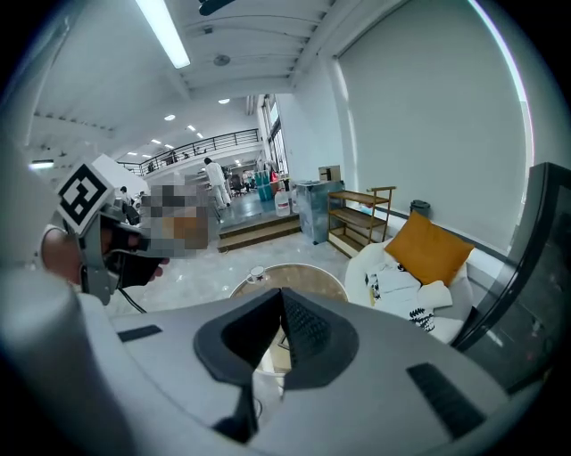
Compared with the table at pixel (308, 272), the spot at pixel (277, 132) is farther from the lens by 12.0 ft.
Along the camera's viewing axis, the spot at pixel (384, 153) is 3.7 ft out.
The real-world distance between the table at pixel (308, 272) and the spot at pixel (368, 132) is approximately 5.3 ft.
The camera's distance to the spot at pixel (316, 164) comes out to 7.1 ft.
Checking the spot at pixel (252, 221) against the spot at pixel (221, 292), the one with less depth is the spot at pixel (221, 292).
The spot at pixel (355, 119) sits 4.2 ft from the camera.
The camera's distance to the spot at pixel (368, 132) comes out to 4.0 ft.
